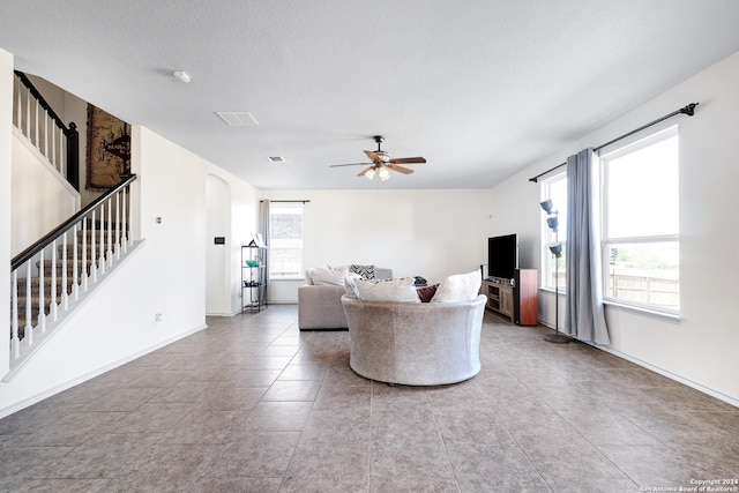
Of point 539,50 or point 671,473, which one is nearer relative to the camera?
point 671,473

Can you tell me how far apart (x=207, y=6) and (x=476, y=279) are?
289 cm

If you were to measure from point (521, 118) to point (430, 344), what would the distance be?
2.66 meters

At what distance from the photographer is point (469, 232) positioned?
24.3 feet

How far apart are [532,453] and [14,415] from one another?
3.64 meters

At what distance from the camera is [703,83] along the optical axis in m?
2.63

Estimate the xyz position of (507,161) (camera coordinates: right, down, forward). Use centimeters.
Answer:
(228, -141, 518)

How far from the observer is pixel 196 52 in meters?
2.30

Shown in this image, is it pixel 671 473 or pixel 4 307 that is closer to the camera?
pixel 671 473

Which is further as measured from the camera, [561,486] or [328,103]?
[328,103]

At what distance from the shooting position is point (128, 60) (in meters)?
2.41

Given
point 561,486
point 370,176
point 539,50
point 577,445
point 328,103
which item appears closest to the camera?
point 561,486

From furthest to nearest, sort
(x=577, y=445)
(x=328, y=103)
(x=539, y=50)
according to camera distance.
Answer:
(x=328, y=103), (x=539, y=50), (x=577, y=445)

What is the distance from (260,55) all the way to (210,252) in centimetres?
444

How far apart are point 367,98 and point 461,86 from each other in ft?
2.83

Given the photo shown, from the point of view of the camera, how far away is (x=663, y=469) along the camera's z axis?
1.72m

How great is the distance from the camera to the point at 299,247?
7.47m

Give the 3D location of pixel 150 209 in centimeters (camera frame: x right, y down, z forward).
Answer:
(-270, -46, 387)

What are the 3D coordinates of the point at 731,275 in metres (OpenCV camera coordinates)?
(2.80, 0.22, 2.43)

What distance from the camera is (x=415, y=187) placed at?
283 inches

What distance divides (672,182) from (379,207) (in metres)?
5.18

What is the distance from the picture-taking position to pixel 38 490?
1593 mm

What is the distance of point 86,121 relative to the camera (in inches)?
191
